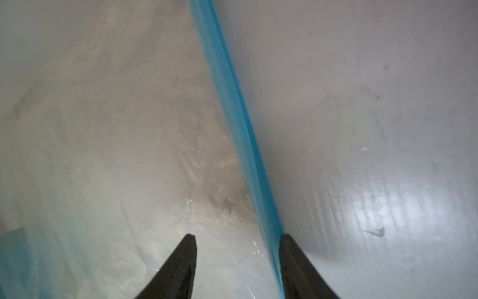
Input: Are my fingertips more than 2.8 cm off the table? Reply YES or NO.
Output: NO.
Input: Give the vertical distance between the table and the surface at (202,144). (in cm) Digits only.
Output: 0.0
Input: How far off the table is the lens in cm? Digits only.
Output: 8.8
